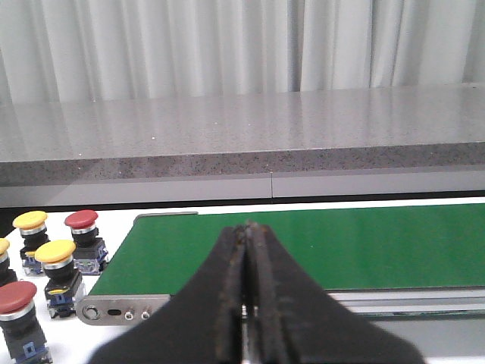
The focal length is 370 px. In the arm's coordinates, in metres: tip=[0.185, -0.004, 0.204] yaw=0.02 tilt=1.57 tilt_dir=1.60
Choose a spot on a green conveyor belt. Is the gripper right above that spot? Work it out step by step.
Green conveyor belt: pixel (341, 243)
Where the gripper would land: below the picture
Offset right in the picture ≈ 0.102 m
Offset up in the picture ≈ 0.230 m
Picture right, in the arm's axes = (cos(yaw), sin(yaw)) = (cos(0.02), sin(0.02)) = (1.000, 0.020)
Picture up, in the arm's axes = (-sin(yaw), cos(yaw)) = (-0.020, 1.000)
Move = offset right · picture right + offset up · picture up = 0.102 · (1.000, 0.020) + 0.230 · (-0.020, 1.000) = (0.097, 0.232) m
New position = tip + move = (0.185, -0.004) + (0.097, 0.232) = (0.282, 0.228) m
Length of the move = √(0.097² + 0.232²) = 0.251 m
Lined up (within 0.02 m)? 0.251 ≥ 0.02, so no
